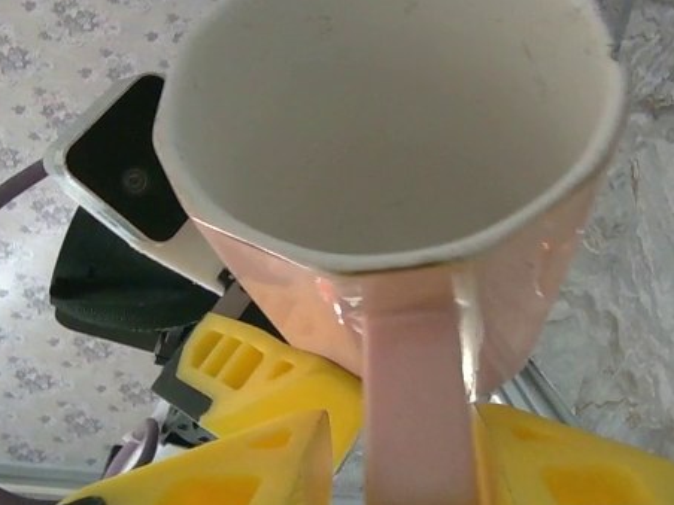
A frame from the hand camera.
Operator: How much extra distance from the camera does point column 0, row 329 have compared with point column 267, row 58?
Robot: About 66.4 centimeters
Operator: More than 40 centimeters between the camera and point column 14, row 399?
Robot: Yes
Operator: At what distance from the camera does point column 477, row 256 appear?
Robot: About 7.9 centimeters
